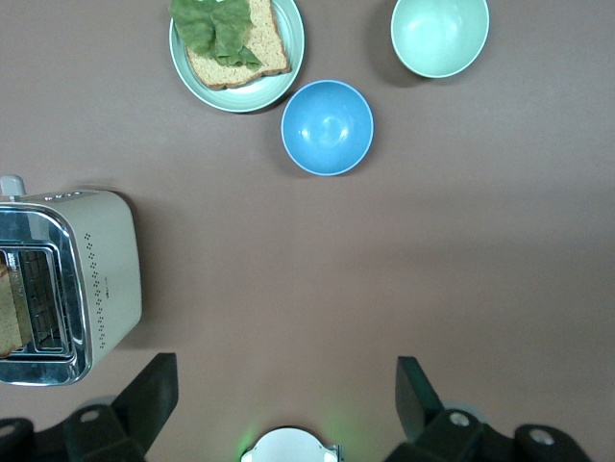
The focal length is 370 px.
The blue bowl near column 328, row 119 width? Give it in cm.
around 13.5 cm
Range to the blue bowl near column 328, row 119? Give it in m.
around 0.577 m
